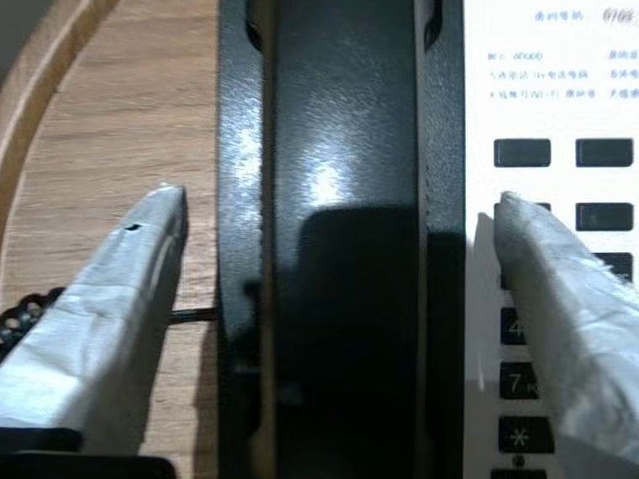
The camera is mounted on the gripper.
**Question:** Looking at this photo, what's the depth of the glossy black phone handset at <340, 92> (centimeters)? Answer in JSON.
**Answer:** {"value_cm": 11.3}

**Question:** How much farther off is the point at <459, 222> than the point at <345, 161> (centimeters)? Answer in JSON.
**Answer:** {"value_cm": 3.8}

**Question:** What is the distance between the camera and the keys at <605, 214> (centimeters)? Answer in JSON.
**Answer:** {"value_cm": 14.9}

